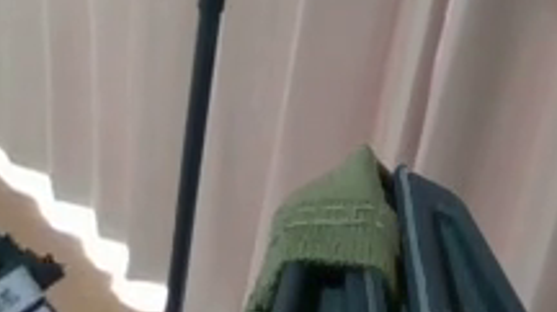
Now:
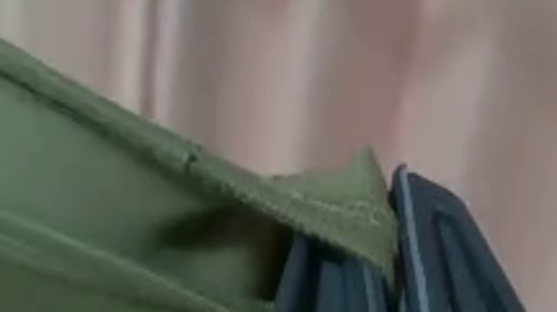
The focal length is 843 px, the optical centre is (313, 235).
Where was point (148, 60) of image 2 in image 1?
[429, 49]
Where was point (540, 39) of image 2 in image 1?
out of view
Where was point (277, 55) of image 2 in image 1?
out of view
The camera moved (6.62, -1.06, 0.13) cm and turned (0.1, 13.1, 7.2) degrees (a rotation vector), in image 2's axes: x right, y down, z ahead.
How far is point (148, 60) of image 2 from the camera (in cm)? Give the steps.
Same point in image 1: (429, 49)
Lens distortion: small
With the camera's turn undone = (429, 49) rotated by (-0.1, -13.1, -7.2) degrees = (212, 50)
Disparity in x = 212 - 148 = 64 px
Pixels from centre = 212 - 313 = -101 px
Depth = (focal length · move right - pixels from centre · move ahead) / disparity = (843 · 6.62 - (-101) · 0.13) / 64 = (5580.66 - (-13.13)) / 64 = 5593.79 / 64 = 87.4 cm
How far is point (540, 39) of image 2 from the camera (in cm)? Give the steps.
Same point in image 1: out of view, so can't triangulate
Estimated depth ≈ 72.0 cm
